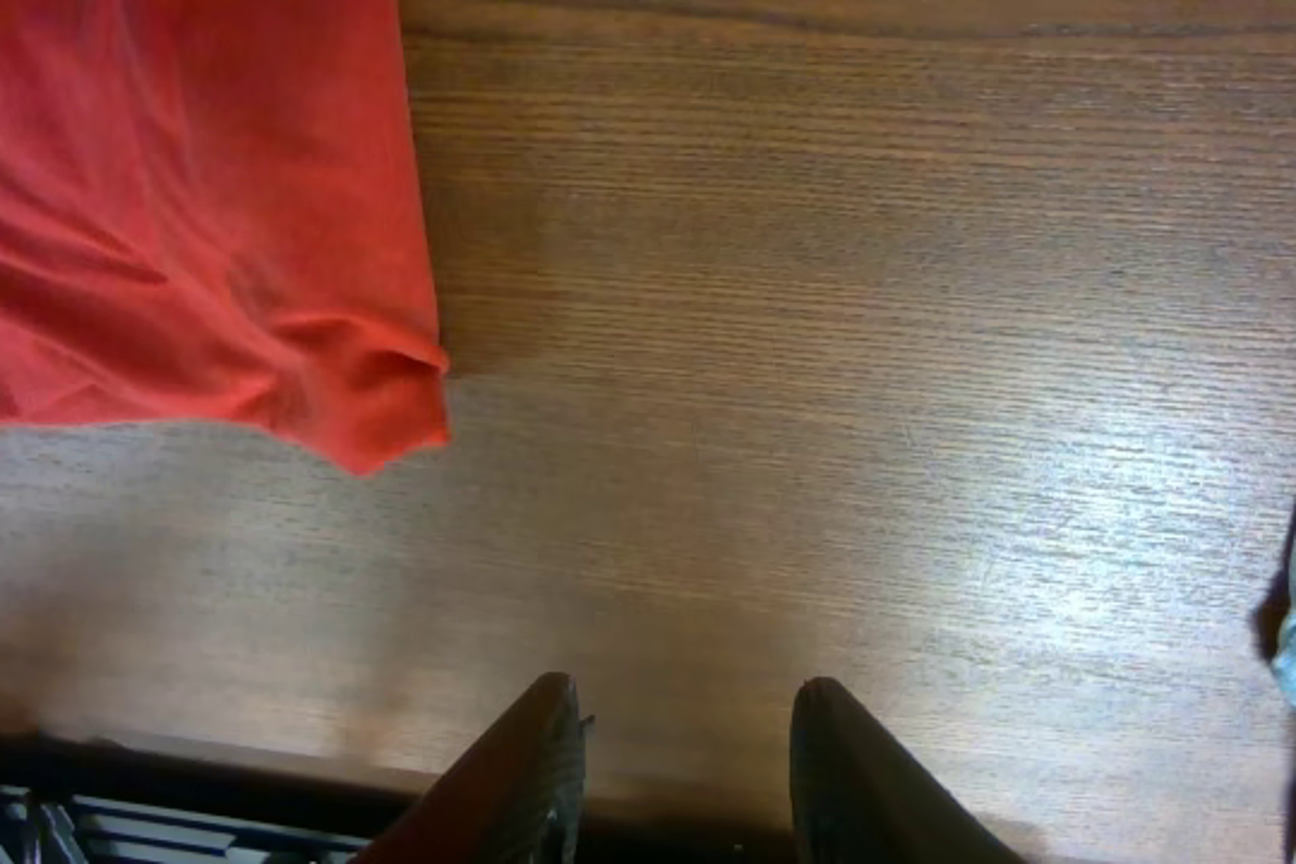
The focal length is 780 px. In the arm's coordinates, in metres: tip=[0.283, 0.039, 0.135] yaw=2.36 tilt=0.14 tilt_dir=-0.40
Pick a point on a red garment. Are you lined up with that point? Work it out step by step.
Red garment: at (176, 260)
Spot straight below the gripper: (754, 317)
Offset right in the image ≈ -0.172 m
Offset up in the image ≈ 0.012 m
Image right, in the arm's axes = (cos(yaw), sin(yaw)) = (cos(2.36), sin(2.36)) = (-0.710, 0.704)
Image up, in the arm's axes = (-sin(yaw), cos(yaw)) = (-0.704, -0.710)
Move = offset right × image right + offset up × image up = -0.172 × (-0.710, 0.704) + 0.012 × (-0.704, -0.710) = (0.114, -0.130) m
Target = tip + move = (0.283, 0.039) + (0.114, -0.130) = (0.397, -0.091) m
Distance to move = √(0.114² + (-0.130)²) = 0.173 m
Lined up (within 0.02 m)? 0.173 ≥ 0.02, so no
